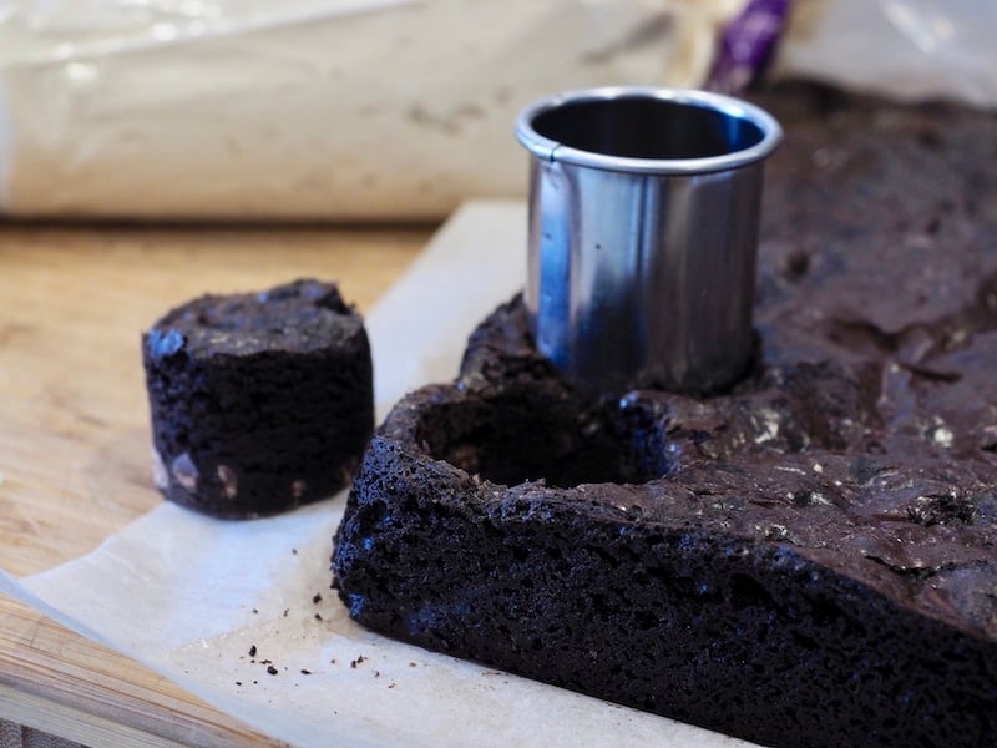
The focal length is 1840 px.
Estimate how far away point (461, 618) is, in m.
0.355
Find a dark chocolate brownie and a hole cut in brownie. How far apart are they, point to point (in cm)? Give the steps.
Dark chocolate brownie: pixel (259, 398), depth ≈ 38.6 cm
Hole cut in brownie: pixel (545, 439), depth ≈ 39.1 cm
Offset in the image plane ≈ 6.1 cm
Depth offset = 39.1 - 38.6 = 0.5 cm
Straight-line distance = sqrt(offset in the image plane^2 + depth offset^2) = sqrt(6.1^2 + 0.5^2) = 6.1 cm
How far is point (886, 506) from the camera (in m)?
0.345
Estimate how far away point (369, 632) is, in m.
0.364
